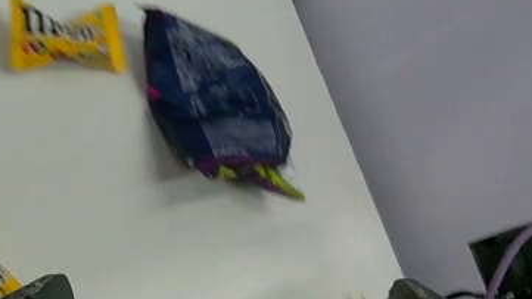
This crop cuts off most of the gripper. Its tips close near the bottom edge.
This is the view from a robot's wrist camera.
What is the lateral distance, with direction, from the gripper tips to the yellow packet located at column 42, row 41 (centimetres)? Round it. Don't use digits.
eighteen centimetres to the left
I need the approach-axis distance from the fingertips to the yellow packet located at column 42, row 41. Measure in centimetres. Round it. Don't use digits.
thirty-six centimetres
